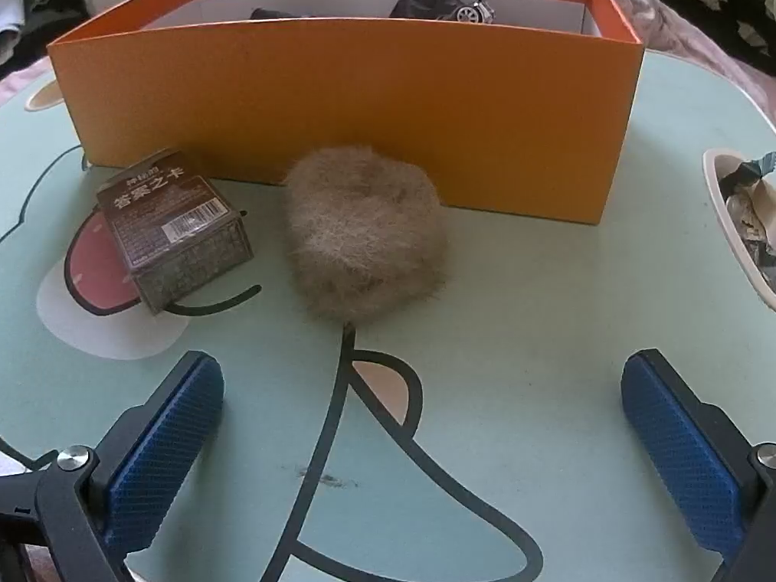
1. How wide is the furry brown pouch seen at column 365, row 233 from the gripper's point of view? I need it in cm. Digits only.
4.5
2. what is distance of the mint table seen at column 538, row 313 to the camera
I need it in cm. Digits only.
13.1
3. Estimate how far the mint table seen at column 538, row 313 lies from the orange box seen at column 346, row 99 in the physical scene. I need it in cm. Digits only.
8.8
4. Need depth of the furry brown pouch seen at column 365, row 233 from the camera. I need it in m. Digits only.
0.120
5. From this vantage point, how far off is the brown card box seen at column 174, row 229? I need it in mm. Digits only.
132
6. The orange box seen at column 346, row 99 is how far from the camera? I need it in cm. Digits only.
14.5
